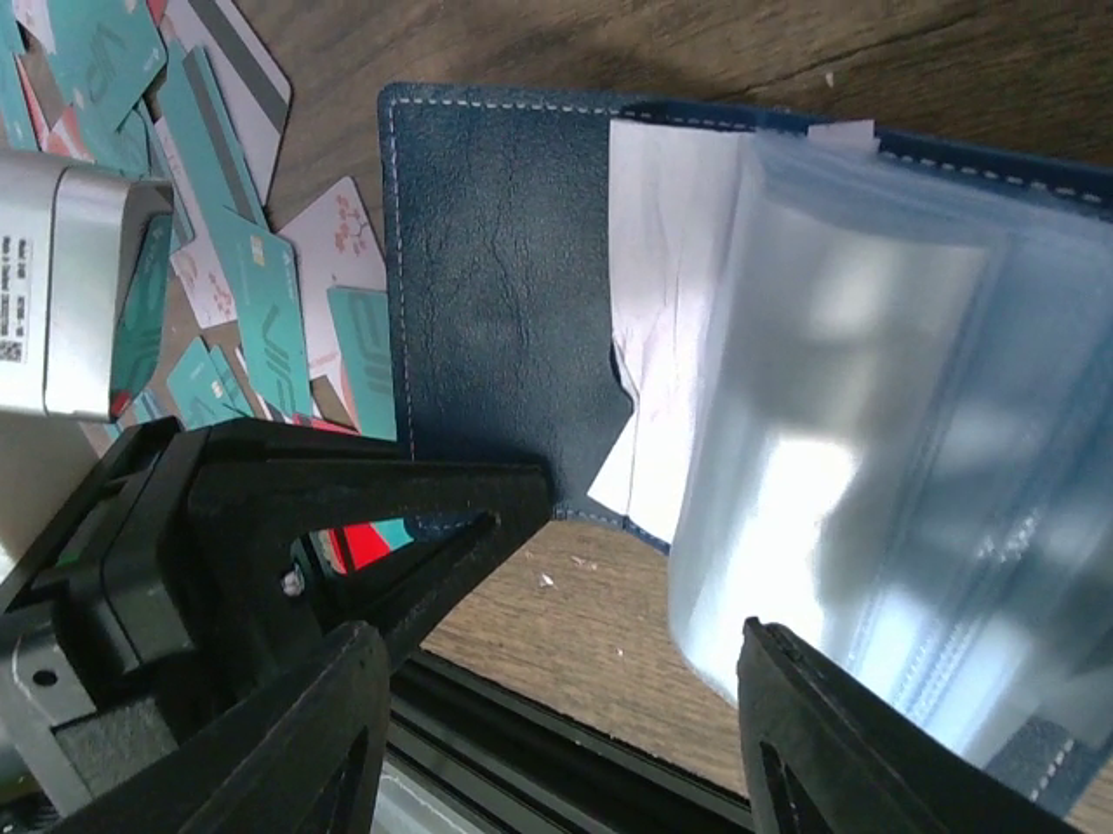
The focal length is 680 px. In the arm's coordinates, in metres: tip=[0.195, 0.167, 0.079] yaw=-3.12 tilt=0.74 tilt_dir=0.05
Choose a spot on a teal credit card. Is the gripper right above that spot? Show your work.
Teal credit card: pixel (145, 304)
Spot straight below the gripper: (711, 538)
Offset right in the image ≈ -0.095 m
Offset up in the image ≈ 0.035 m
Image right, in the arm's axes = (cos(yaw), sin(yaw)) = (cos(-3.12), sin(-3.12)) = (-1.000, -0.022)
Image up, in the arm's axes = (-sin(yaw), cos(yaw)) = (0.022, -1.000)
Move = offset right × image right + offset up × image up = -0.095 × (-1.000, -0.022) + 0.035 × (0.022, -1.000) = (0.096, -0.033) m
Goal = tip + move = (0.195, 0.167) + (0.096, -0.033) = (0.291, 0.134) m
Length of the move = √(0.096² + (-0.033)²) = 0.102 m
Lined up (within 0.02 m)? 0.102 ≥ 0.02, so no
